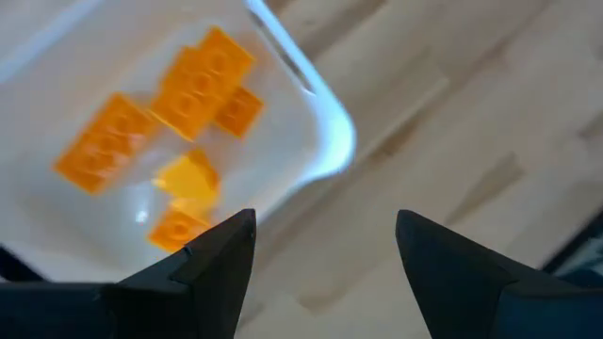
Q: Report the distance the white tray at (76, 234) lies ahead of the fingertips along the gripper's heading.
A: 0.100 m.
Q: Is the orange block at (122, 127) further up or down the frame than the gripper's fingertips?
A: Up.
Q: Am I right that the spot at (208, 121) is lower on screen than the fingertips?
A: No.
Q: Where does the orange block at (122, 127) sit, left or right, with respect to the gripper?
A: Left.
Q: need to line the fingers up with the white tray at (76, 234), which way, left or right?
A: Left.
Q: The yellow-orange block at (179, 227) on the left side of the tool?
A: Yes.
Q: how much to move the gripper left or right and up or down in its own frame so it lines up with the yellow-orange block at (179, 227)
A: Left 0.103 m, then down 0.061 m.
